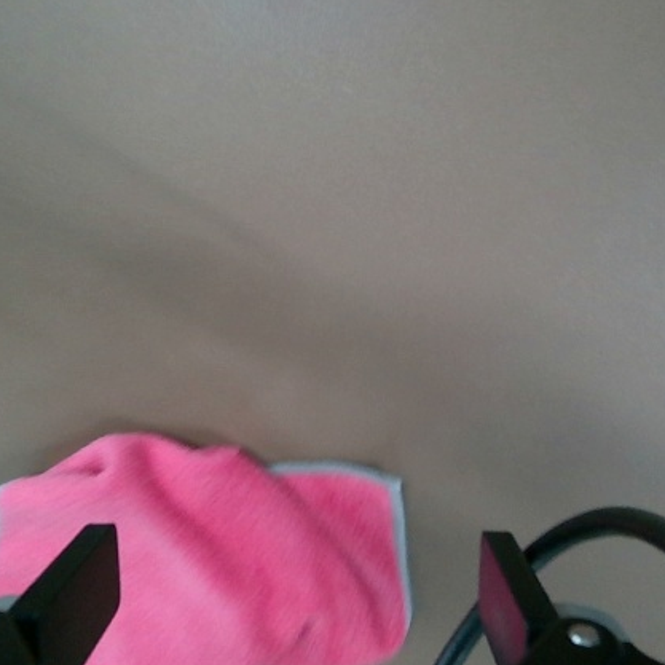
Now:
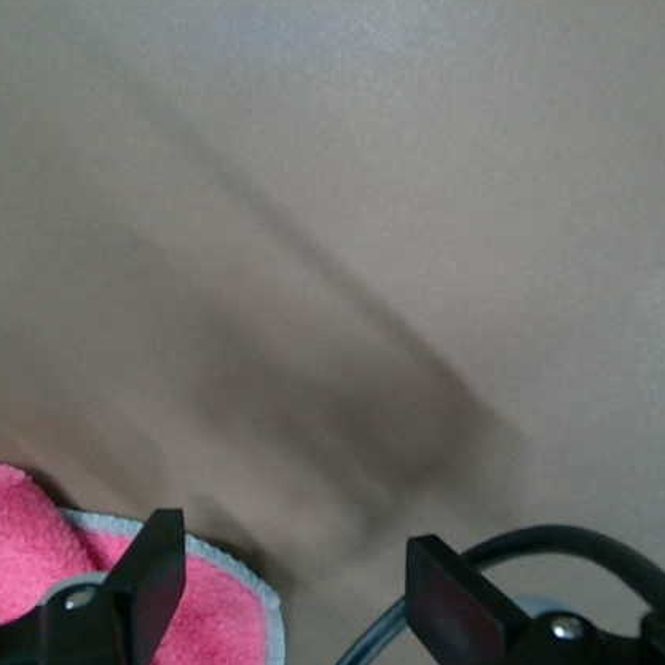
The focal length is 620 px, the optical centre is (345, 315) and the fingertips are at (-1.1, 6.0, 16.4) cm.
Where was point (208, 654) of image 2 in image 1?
[361, 528]
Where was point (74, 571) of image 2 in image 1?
[276, 495]
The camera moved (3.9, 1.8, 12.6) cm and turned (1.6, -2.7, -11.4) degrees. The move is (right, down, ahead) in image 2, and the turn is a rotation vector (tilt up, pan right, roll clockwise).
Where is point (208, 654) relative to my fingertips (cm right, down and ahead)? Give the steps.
Same point in image 1: (361, 528)
Lens distortion: small
Without the rotation = (361, 528) rotated by (-1.6, 2.7, 11.4) degrees = (346, 549)
Shift in x = 346 − 208 = 138 px
Pixels from centre = 346 − 345 = 1 px
Depth = (focal length × move right − pixels from centre × move ahead) ÷ shift = (620 × 3.9 − 1 × 12.6) ÷ 138 = (2418 − 12.6) ÷ 138 = 2405.4 ÷ 138 = 17.4 cm
Right of the camera = (x − centre x) × depth ÷ focal length = (208 − 345) × 17.4 ÷ 620 = -3.8 cm
Down from the camera = (y − centre y) × depth ÷ focal length = (654 − 315) × 17.4 ÷ 620 = 9.5 cm
From the fingertips = (right, down, depth) − fingertips = (-3.8, 9.5, 17.4) − (-1.1, 6.0, 16.4) = (-2.7, 3.5, 1.0) cm
If I closed now, would that point be between the fingertips? no
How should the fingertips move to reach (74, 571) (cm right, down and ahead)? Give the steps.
Same point in image 1: (276, 495)
Lens distortion: small
Without the rotation = (276, 495) rotated by (-1.6, 2.7, 11.4) degrees = (269, 498)
Shift in x = 269 − 74 = 195 px
Pixels from centre = 269 − 345 = -76 px
Depth = (focal length × move right − pixels from centre × move ahead) ÷ shift = (620 × 3.9 − (-76) × 12.6) ÷ 195 = (2418 − (-957.6)) ÷ 195 = 3375.6 ÷ 195 = 17.3 cm
Right of the camera ≈ -7.7 cm
Down from the camera ≈ 7.3 cm
From the fingertips = (right, down, depth) − fingertips = (-7.7, 7.3, 17.3) − (-1.1, 6.0, 16.4) = (-6.6, 1.3, 0.9) cm
If I closed now, would that point be between the fingertips? no
